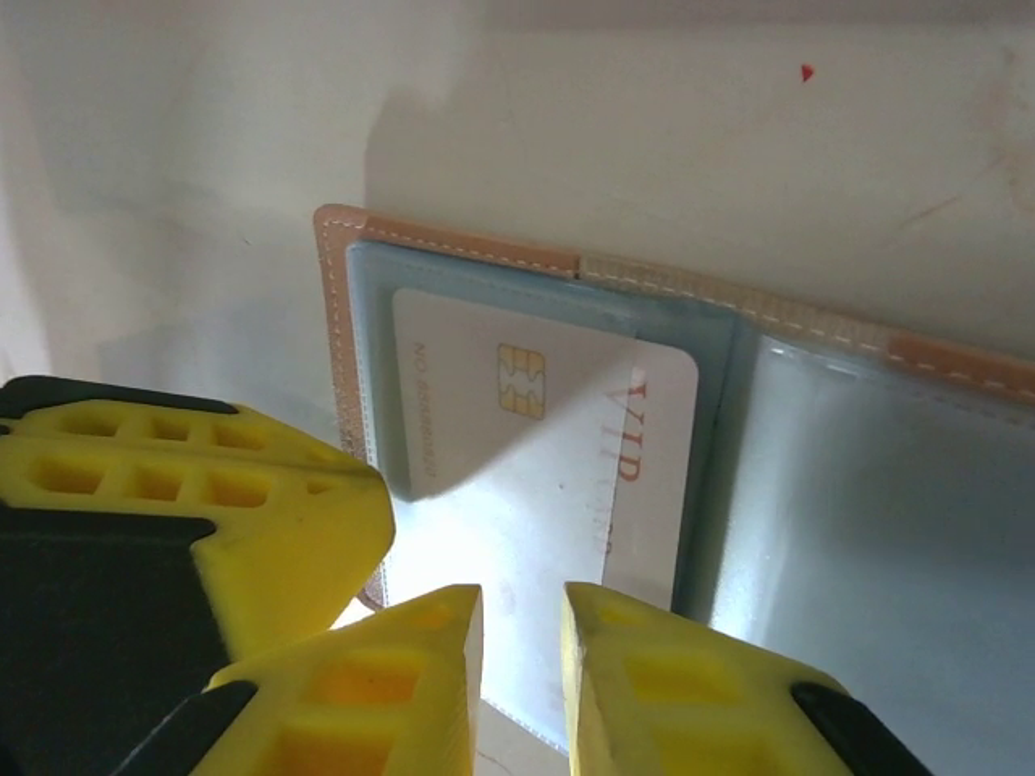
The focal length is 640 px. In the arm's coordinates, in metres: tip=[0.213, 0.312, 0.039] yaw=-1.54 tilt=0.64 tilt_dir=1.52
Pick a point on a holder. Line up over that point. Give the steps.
Holder: pixel (471, 246)
Going straight down, the gripper lands at: (587, 552)
Error right in the picture ≈ -0.029 m
Error up in the picture ≈ 0.047 m
Picture right, in the arm's axes = (cos(yaw), sin(yaw)) = (cos(-1.54), sin(-1.54)) = (0.031, -1.000)
Picture up, in the arm's axes = (-sin(yaw), cos(yaw)) = (1.000, 0.031)
Move = error right · picture right + error up · picture up = -0.029 · (0.031, -1.000) + 0.047 · (1.000, 0.031) = (0.046, 0.030) m
New position = tip + move = (0.213, 0.312) + (0.046, 0.030) = (0.259, 0.342) m
Length of the move = √(0.046² + 0.030²) = 0.055 m
Lined up already (within 0.02 m)? 0.055 ≥ 0.02, so no
